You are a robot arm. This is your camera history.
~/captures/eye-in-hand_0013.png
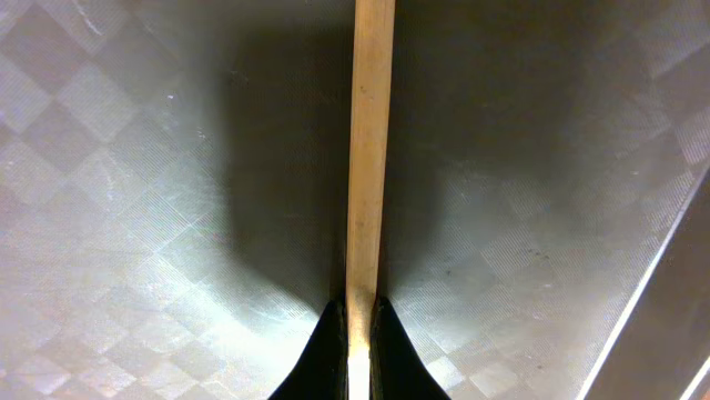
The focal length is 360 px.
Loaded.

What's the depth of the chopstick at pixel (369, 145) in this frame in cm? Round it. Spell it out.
eight centimetres
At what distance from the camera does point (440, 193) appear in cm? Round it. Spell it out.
nine centimetres
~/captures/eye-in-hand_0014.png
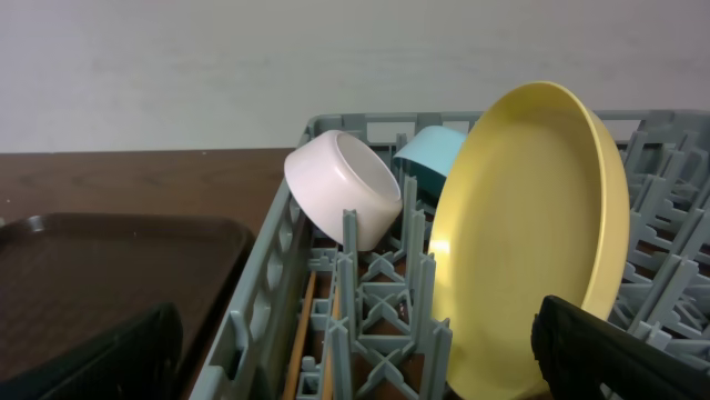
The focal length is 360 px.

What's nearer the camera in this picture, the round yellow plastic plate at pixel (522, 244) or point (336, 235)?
the round yellow plastic plate at pixel (522, 244)
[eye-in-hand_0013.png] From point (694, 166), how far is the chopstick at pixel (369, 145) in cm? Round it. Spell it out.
eight centimetres
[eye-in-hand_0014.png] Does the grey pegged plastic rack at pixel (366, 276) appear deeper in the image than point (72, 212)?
no
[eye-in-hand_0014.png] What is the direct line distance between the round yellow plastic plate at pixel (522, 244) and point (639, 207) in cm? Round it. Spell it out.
twenty-six centimetres
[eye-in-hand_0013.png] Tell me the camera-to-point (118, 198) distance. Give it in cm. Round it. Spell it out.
eight centimetres
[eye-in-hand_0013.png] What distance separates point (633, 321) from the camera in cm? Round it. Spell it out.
ten centimetres
